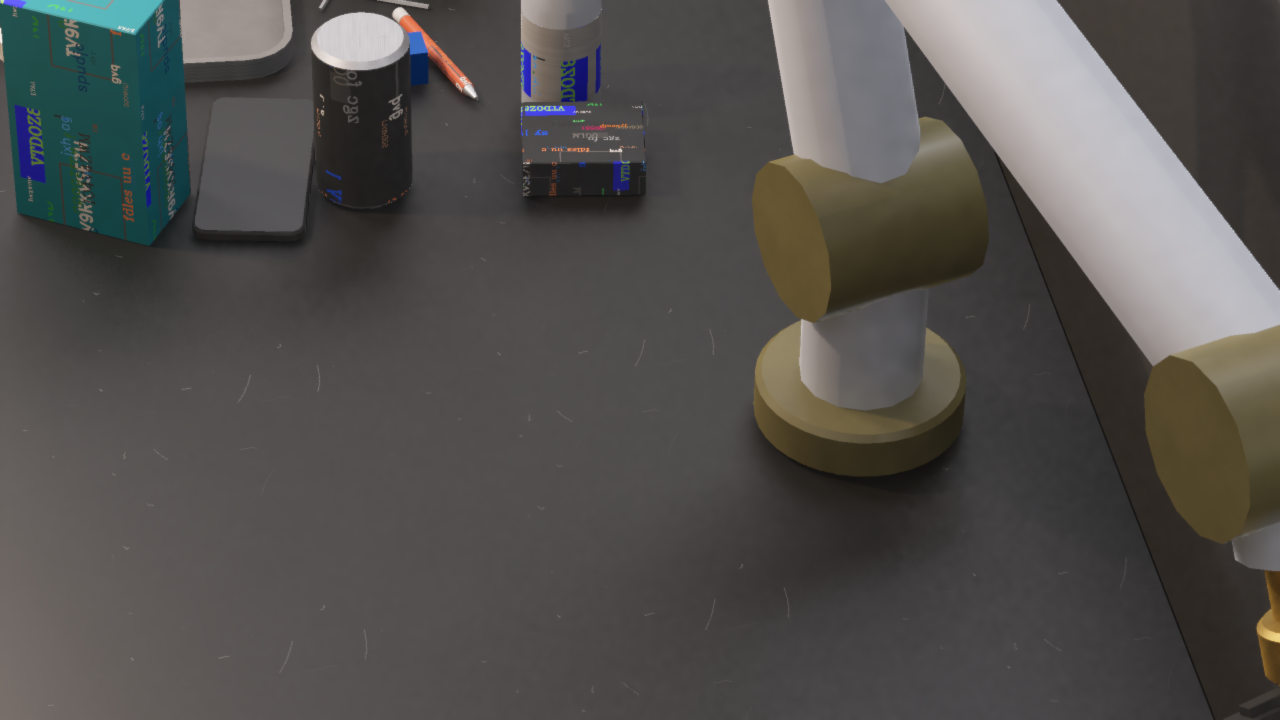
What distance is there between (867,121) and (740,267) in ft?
0.969

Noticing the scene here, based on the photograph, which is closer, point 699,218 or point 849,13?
point 849,13

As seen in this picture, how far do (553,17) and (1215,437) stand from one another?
87.4cm

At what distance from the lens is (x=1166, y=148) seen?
8.120ft

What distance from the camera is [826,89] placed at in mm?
2741

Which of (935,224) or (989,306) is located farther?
(989,306)

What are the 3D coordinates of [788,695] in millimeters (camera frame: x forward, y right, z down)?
(2691, 89, 201)

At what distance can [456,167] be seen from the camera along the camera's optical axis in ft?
10.180

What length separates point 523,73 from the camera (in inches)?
123.65

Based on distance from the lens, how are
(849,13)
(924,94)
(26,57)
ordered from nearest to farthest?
(849,13)
(26,57)
(924,94)

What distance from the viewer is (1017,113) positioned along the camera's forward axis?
250.0 centimetres

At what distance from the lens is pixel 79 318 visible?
9.728ft

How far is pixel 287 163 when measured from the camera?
10.136ft

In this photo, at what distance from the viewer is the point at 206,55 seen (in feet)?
10.493

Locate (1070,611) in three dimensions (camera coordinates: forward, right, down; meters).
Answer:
(2.753, 0.263, 0.154)

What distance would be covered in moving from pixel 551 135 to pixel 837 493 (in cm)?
39.1

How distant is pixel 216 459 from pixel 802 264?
0.396 metres
